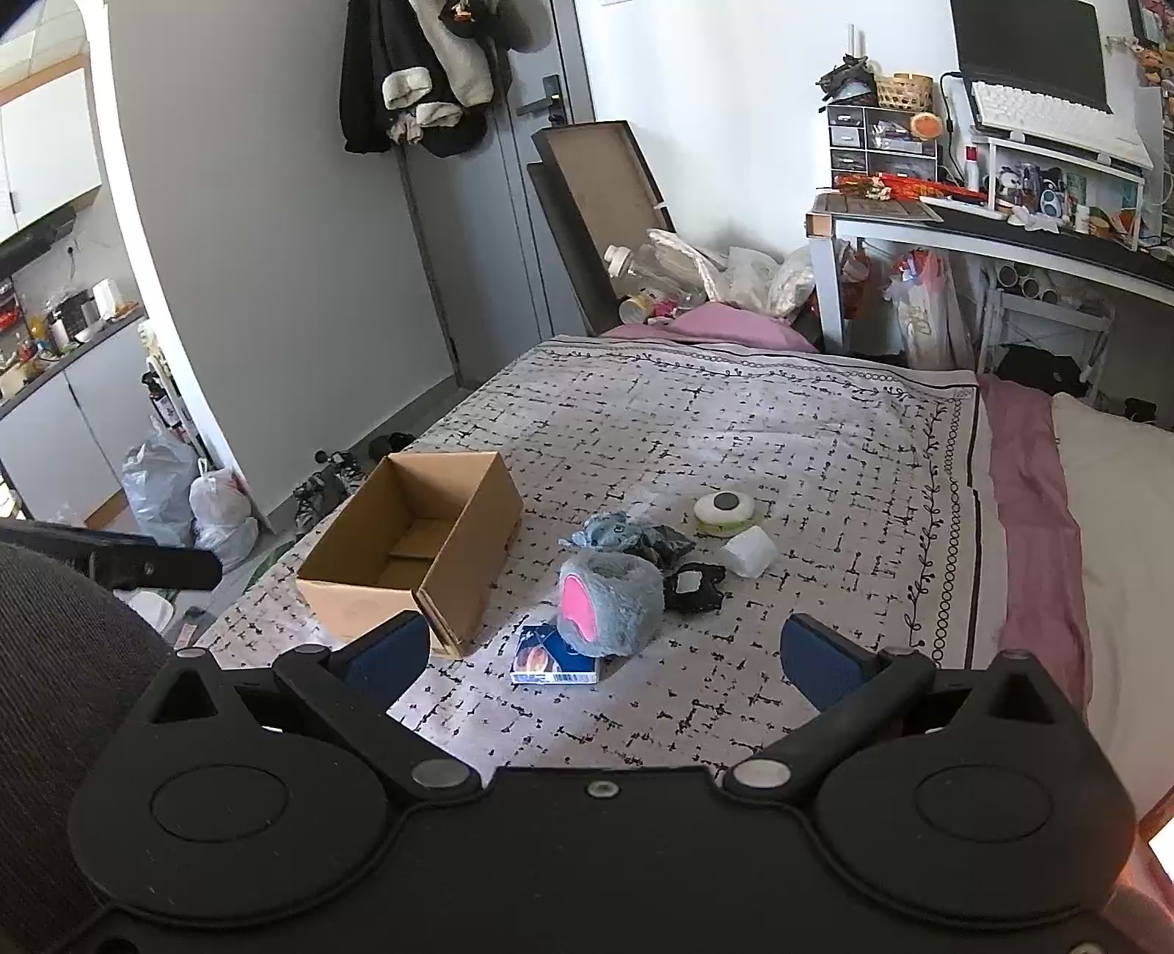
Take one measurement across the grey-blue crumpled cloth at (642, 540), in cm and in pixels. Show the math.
Actual size ≈ 10.2 cm
Opposite edges: (583, 525), (688, 553)
Size in pixels = √((688 - 583)² + (553 - 525)²) = 109 px
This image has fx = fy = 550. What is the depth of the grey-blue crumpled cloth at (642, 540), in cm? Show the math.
Depth = focal length · actual size / size in pixels = 550 · 10.2 / 109 = 51.5 cm
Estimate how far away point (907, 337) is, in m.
1.01
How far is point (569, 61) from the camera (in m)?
1.13
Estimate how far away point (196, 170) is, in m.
0.99
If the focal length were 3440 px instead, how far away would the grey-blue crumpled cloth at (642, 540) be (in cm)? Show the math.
Depth = focal length · actual size / size in pixels = 3440 · 10.2 / 109 = 321.9 cm
